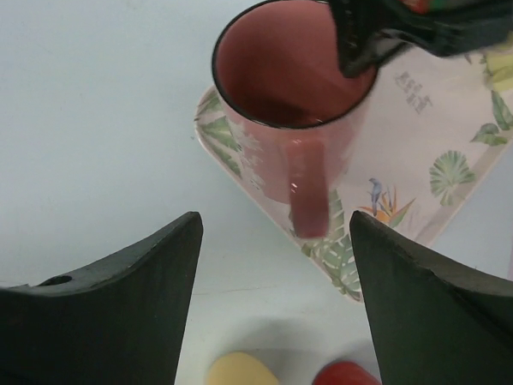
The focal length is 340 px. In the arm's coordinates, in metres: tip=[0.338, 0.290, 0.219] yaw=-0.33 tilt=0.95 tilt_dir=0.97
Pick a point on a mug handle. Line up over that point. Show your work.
Mug handle: at (305, 153)
Going straight down, the gripper lands at: (208, 201)
Gap right in the picture: about 0.014 m
Gap up in the picture: about 0.029 m
Picture right, in the arm's axes = (cos(yaw), sin(yaw)) = (cos(-0.33), sin(-0.33)) = (0.946, -0.324)
Picture up, in the arm's axes = (-sin(yaw), cos(yaw)) = (0.324, 0.946)
Move = gap right * picture right + gap up * picture up = 0.014 * (0.946, -0.324) + 0.029 * (0.324, 0.946) = (0.023, 0.023) m
New position = tip + move = (0.338, 0.290) + (0.023, 0.023) = (0.361, 0.313) m
Distance to move = sqrt(0.023^2 + 0.023^2) = 0.033 m
Lined up before moving (within 0.02 m)? 0.033 >= 0.02, so no
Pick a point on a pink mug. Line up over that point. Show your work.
Pink mug: at (295, 114)
Going straight down, the gripper lands at: (208, 201)
Gap right in the picture: about 0.049 m
Gap up in the picture: about 0.069 m
Picture right, in the arm's axes = (cos(yaw), sin(yaw)) = (cos(-0.33), sin(-0.33)) = (0.946, -0.324)
Picture up, in the arm's axes = (-sin(yaw), cos(yaw)) = (0.324, 0.946)
Move = gap right * picture right + gap up * picture up = 0.049 * (0.946, -0.324) + 0.069 * (0.324, 0.946) = (0.069, 0.049) m
New position = tip + move = (0.338, 0.290) + (0.069, 0.049) = (0.407, 0.339) m
Distance to move = sqrt(0.069^2 + 0.049^2) = 0.085 m
Lined up before moving (within 0.02 m)? 0.085 >= 0.02, so no
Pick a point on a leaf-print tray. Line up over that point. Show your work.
Leaf-print tray: at (438, 128)
Going straight down, the gripper lands at: (208, 201)
Gap right in the picture: about 0.284 m
Gap up in the picture: about 0.085 m
Picture right, in the arm's axes = (cos(yaw), sin(yaw)) = (cos(-0.33), sin(-0.33)) = (0.946, -0.324)
Picture up, in the arm's axes = (-sin(yaw), cos(yaw)) = (0.324, 0.946)
Move = gap right * picture right + gap up * picture up = 0.284 * (0.946, -0.324) + 0.085 * (0.324, 0.946) = (0.296, -0.012) m
New position = tip + move = (0.338, 0.290) + (0.296, -0.012) = (0.634, 0.278) m
Distance to move = sqrt(0.296^2 + (-0.012)^2) = 0.296 m
Lined up before moving (within 0.02 m)? 0.296 >= 0.02, so no
